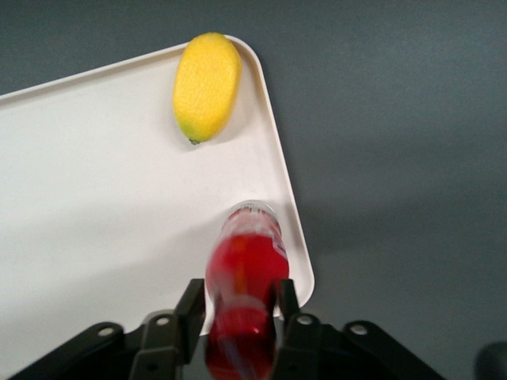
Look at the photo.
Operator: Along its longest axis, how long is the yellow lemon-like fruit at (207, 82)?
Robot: 85 mm
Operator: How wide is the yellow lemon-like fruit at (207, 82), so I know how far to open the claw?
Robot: 45 mm
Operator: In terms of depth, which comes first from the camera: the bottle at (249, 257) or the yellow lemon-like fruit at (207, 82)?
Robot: the bottle
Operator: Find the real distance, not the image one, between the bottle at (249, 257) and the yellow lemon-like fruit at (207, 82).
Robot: 127 mm
